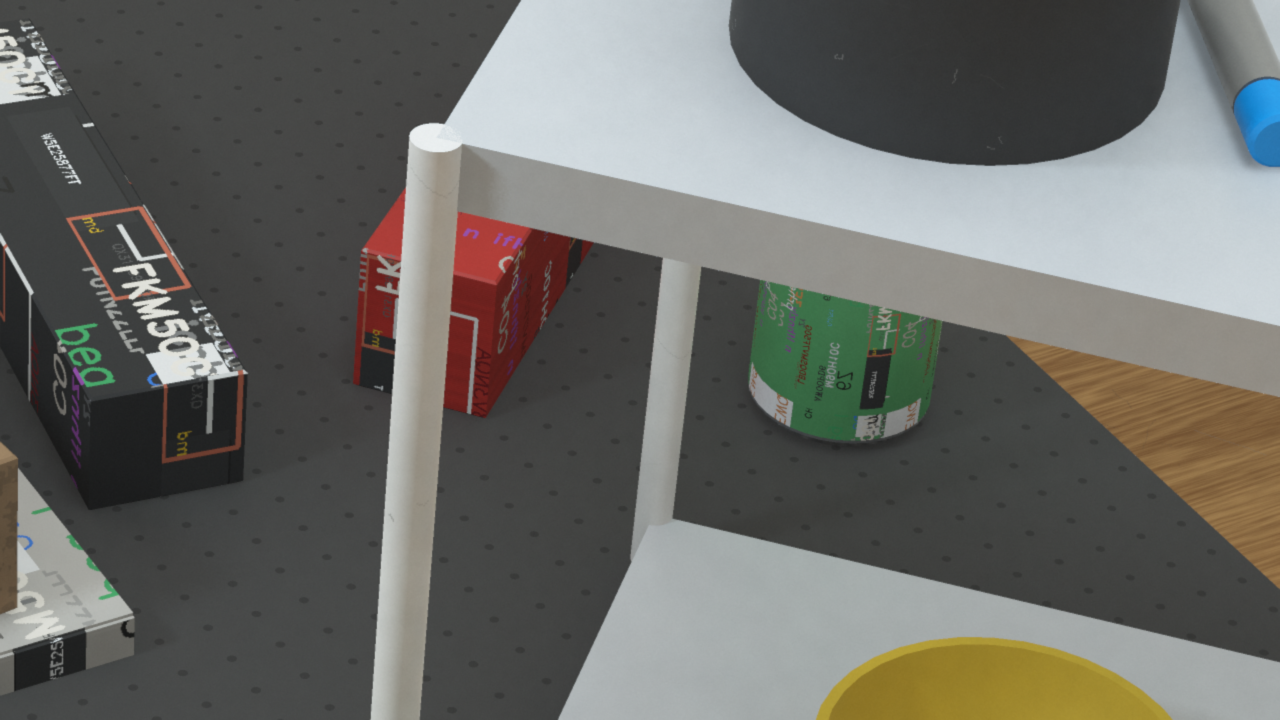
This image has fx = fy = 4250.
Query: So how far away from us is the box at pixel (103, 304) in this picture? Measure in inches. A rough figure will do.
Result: 46
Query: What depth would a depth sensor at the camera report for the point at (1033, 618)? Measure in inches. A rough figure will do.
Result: 45
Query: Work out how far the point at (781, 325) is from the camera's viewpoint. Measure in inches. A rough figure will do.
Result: 47
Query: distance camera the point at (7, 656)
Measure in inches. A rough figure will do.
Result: 43
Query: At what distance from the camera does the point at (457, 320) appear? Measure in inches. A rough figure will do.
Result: 47
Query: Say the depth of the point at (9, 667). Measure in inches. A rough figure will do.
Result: 43
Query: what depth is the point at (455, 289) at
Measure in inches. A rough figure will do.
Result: 47
